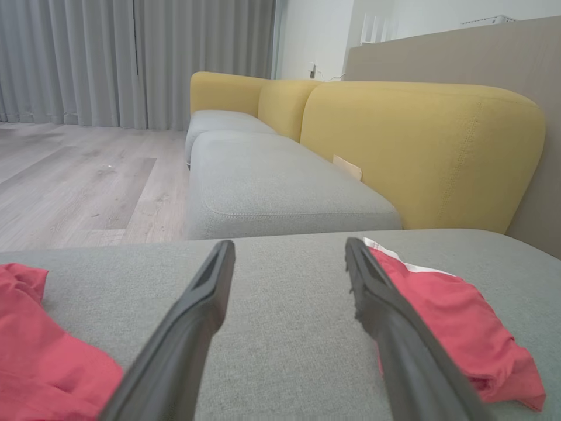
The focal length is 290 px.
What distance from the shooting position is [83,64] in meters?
3.068

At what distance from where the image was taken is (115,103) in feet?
10.801

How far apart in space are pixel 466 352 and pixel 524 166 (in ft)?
2.394

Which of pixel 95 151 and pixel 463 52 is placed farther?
pixel 95 151

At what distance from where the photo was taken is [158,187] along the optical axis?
168.5 centimetres

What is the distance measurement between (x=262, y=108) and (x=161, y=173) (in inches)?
45.11

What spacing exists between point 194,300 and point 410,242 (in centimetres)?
49.8

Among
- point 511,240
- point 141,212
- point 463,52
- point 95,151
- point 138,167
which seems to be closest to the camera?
point 511,240

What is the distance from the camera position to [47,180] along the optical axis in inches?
63.39

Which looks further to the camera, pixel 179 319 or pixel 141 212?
pixel 141 212

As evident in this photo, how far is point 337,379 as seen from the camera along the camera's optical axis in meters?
0.232

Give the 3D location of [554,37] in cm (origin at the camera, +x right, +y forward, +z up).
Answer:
(74.2, 72.7, 47.0)

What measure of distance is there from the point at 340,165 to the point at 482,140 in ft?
1.907

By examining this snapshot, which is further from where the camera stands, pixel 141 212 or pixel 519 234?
pixel 141 212

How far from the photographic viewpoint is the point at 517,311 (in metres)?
0.340

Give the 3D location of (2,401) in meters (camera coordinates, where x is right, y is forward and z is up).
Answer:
(-0.190, 0.181, -0.130)

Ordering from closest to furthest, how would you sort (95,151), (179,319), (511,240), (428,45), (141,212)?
(179,319)
(511,240)
(428,45)
(141,212)
(95,151)

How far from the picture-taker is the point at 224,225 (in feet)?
2.105

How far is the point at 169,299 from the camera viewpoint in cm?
30.4

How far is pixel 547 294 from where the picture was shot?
388mm

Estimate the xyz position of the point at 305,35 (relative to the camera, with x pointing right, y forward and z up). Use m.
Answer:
(0.219, 2.475, 1.494)

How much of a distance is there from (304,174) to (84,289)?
0.674 meters

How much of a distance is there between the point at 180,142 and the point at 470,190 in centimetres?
277.7
